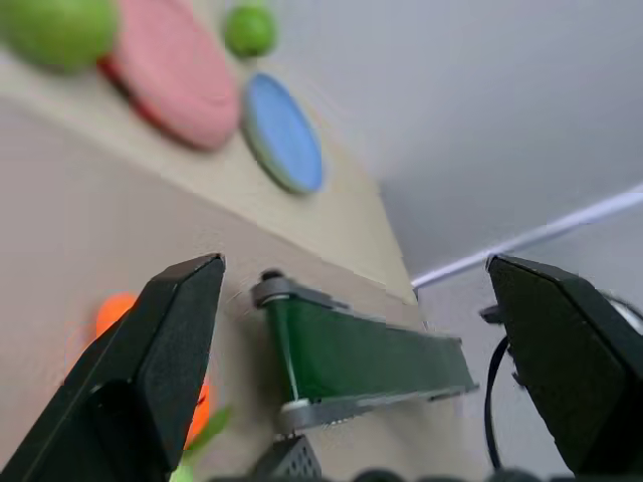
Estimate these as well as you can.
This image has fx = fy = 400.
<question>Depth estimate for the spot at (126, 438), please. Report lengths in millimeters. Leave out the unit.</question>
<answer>62</answer>
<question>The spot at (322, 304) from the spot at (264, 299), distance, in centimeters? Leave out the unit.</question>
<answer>5.7</answer>
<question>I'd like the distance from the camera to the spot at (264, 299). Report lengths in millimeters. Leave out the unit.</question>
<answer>299</answer>
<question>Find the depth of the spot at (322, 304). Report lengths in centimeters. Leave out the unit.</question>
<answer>33.4</answer>
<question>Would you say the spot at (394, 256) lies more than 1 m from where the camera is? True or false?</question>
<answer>False.</answer>
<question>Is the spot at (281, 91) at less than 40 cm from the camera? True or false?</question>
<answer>False.</answer>
